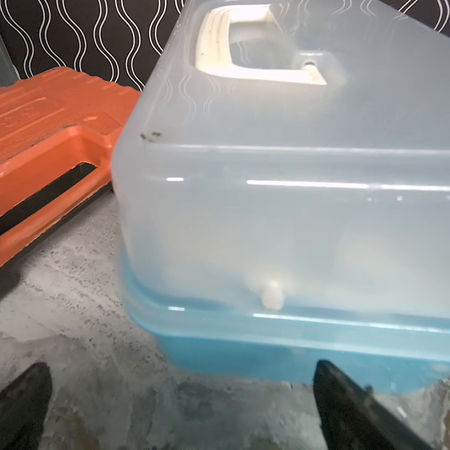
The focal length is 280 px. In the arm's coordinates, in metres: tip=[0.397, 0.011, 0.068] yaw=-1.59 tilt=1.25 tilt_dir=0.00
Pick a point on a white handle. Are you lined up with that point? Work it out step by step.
White handle: at (210, 64)
Where the gripper would land if lowered straight down: (191, 394)
Gap right in the picture ≈ 0.014 m
Gap up in the picture ≈ 0.103 m
Picture right, in the arm's axes = (cos(yaw), sin(yaw)) = (cos(-1.59), sin(-1.59)) = (-0.019, -1.000)
Picture up, in the arm's axes = (-sin(yaw), cos(yaw)) = (1.000, -0.019)
Move = gap right × picture right + gap up × picture up = 0.014 × (-0.019, -1.000) + 0.103 × (1.000, -0.019) = (0.103, -0.016) m
Goal = tip + move = (0.397, 0.011) + (0.103, -0.016) = (0.500, -0.005) m
Length of the move = √(0.103² + (-0.016)²) = 0.104 m
Lined up (within 0.02 m)? 0.104 ≥ 0.02, so no
